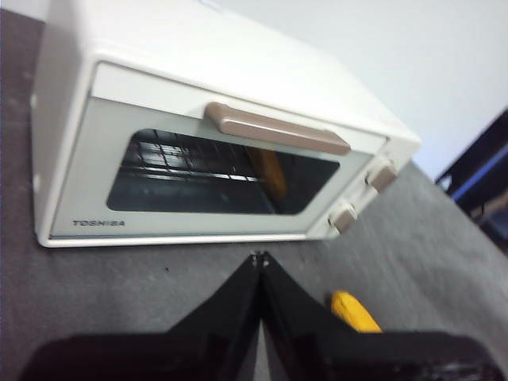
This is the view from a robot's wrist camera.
find the forward offset of the cream-white toaster oven @ x=189, y=125 from the fingertips along the gripper's axis
Roughly is fine. Tell me briefly.

About 16 cm, forward only.

Looking at this wrist-camera photo, should the end effector go up or down to be pointed right at the handle @ x=235, y=122? Answer in a sentence.

The gripper should go up.

After a 32 cm push forward along its pointing axis, is the end effector still shy of the handle @ x=235, y=122? Answer yes or no.

no

